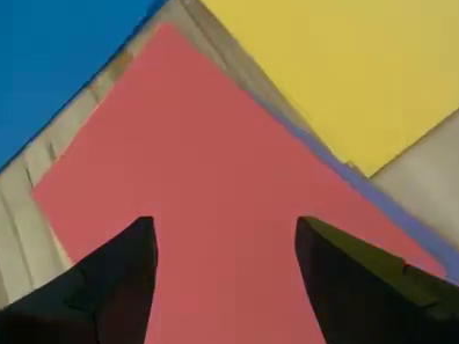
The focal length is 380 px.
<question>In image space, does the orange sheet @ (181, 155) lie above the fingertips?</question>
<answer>yes</answer>
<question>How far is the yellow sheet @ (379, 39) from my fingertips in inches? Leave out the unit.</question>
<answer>8.8</answer>
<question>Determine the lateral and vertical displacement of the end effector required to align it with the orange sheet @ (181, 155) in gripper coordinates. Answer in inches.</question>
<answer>left 0.9, then down 1.9</answer>
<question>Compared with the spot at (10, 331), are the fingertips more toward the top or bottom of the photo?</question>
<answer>top</answer>
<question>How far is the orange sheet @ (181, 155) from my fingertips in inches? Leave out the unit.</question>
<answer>8.9</answer>
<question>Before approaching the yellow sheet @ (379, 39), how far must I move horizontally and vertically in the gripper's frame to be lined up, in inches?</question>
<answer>right 4.7, then up 1.9</answer>
